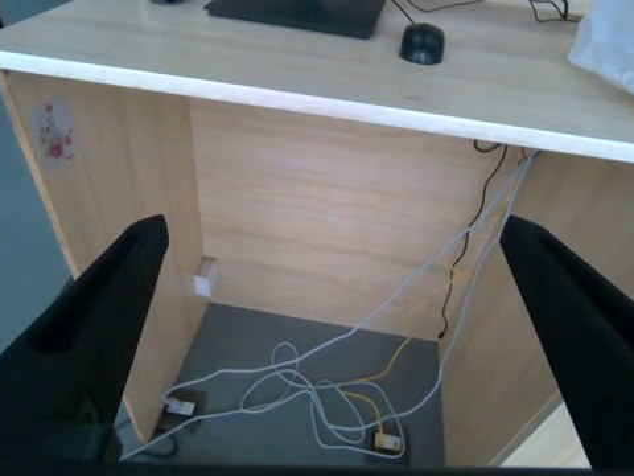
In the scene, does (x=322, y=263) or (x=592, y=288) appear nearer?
(x=592, y=288)

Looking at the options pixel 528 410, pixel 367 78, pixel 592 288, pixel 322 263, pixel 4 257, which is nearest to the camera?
pixel 592 288

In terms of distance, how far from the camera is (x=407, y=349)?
1.316 metres

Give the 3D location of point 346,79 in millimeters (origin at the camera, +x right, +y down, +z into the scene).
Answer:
(33, -164, 457)

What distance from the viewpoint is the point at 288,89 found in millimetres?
425

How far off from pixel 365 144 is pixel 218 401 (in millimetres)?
776

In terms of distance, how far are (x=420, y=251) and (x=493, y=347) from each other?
0.297m

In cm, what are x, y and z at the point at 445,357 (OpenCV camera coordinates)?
(37.0, 33.9, 124.4)

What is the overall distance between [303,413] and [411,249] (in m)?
0.526

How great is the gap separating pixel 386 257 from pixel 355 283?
5.26 inches

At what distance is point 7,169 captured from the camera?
1741 mm

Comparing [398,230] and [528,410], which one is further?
[398,230]

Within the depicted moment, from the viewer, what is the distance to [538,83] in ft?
1.639

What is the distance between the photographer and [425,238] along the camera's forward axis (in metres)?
1.114

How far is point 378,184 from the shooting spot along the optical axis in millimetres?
1036

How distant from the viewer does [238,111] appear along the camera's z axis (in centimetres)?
96.7

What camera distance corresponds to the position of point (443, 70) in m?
0.506

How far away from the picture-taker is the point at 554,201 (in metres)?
0.803

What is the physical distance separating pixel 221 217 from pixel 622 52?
35.97 inches

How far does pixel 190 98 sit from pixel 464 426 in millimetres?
981

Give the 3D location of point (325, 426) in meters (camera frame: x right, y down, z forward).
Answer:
(0.027, 0.500, 1.156)

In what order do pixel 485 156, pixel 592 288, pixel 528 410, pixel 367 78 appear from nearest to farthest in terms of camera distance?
pixel 592 288, pixel 367 78, pixel 528 410, pixel 485 156

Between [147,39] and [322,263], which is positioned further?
[322,263]
